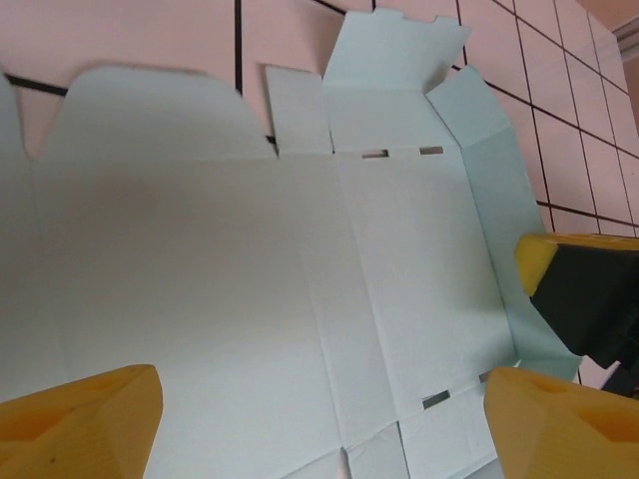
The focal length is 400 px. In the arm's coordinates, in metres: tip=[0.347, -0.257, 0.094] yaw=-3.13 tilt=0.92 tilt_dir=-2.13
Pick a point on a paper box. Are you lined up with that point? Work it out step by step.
Paper box: at (320, 294)
Spot straight below the gripper: (202, 371)
Gap right in the picture: about 0.057 m
Gap up in the picture: about 0.036 m
Picture right, in the arm's axes = (cos(yaw), sin(yaw)) = (cos(-3.13), sin(-3.13)) = (-1.000, -0.012)
Picture up, in the arm's axes = (-sin(yaw), cos(yaw)) = (0.012, -1.000)
Move = gap right * picture right + gap up * picture up = 0.057 * (-1.000, -0.012) + 0.036 * (0.012, -1.000) = (-0.057, -0.037) m
New position = tip + move = (0.347, -0.257) + (-0.057, -0.037) = (0.290, -0.294) m
Distance to move = sqrt((-0.057)^2 + (-0.037)^2) = 0.068 m
Lined up (within 0.02 m)? 0.068 >= 0.02, so no
